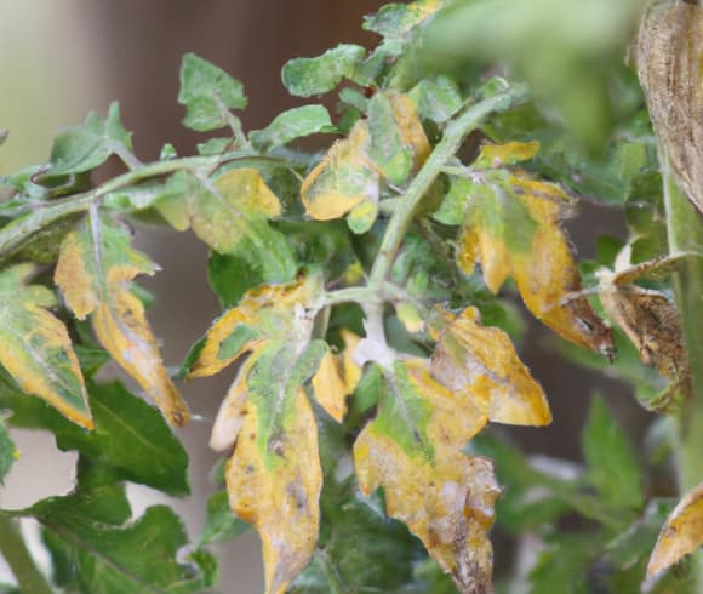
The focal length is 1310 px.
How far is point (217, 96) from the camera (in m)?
0.342
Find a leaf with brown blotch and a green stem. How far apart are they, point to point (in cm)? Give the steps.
Leaf with brown blotch: at (115, 306), depth ≈ 30.0 cm
Green stem: at (432, 173), depth ≈ 30.5 cm
Gap across the image ≈ 7.9 cm
Depth gap = 30.5 - 30.0 = 0.5 cm
Straight-line distance = √(gap across the image² + depth gap²) = √(7.9² + 0.5²) = 7.9 cm
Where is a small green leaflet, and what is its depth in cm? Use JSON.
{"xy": [321, 70], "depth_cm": 32.5}
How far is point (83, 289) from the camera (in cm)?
30.3
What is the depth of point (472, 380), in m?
0.291
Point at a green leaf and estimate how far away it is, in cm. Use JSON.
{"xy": [232, 218], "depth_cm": 30.9}
